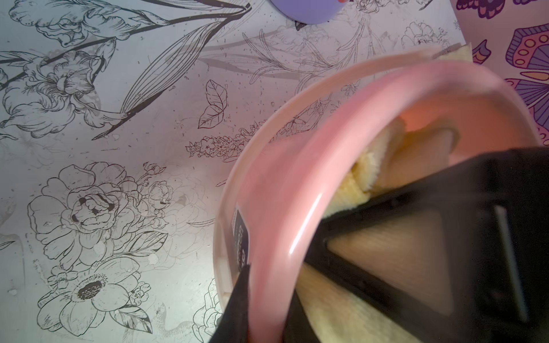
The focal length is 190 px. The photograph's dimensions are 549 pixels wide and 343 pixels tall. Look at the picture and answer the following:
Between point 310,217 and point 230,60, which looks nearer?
point 310,217

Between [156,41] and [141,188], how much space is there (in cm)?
17.8

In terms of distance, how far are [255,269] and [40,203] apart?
0.896 ft

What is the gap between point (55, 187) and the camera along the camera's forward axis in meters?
0.210

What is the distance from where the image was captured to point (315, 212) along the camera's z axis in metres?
0.062

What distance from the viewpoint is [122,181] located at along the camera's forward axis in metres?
0.227

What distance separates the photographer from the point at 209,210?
0.251m

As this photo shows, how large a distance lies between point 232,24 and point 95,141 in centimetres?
23.1

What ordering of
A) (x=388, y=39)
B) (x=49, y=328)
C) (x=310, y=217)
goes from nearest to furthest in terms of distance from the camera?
(x=310, y=217) < (x=49, y=328) < (x=388, y=39)

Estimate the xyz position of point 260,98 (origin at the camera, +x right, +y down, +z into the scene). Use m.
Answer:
(-0.006, -0.096, 0.283)

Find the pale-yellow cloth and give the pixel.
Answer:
[365, 175]

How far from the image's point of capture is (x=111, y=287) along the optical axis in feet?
0.712

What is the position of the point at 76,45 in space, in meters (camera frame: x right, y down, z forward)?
(-0.221, -0.135, 0.225)

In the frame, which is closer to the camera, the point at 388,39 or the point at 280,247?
the point at 280,247

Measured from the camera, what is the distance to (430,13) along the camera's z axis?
1.330ft

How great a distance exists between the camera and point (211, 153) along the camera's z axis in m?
0.258

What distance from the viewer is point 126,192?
228mm

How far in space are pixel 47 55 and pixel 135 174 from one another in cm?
15.7
